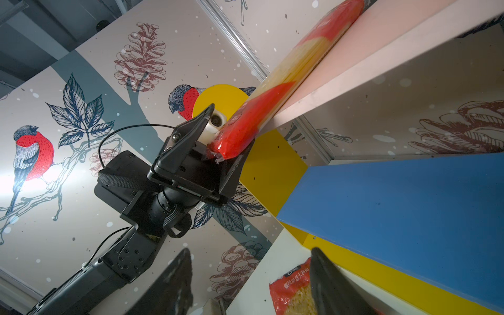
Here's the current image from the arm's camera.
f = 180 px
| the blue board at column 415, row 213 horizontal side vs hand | right |
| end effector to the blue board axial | 14.8cm |
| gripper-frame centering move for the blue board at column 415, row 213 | right by 25.6cm; down by 11.1cm |
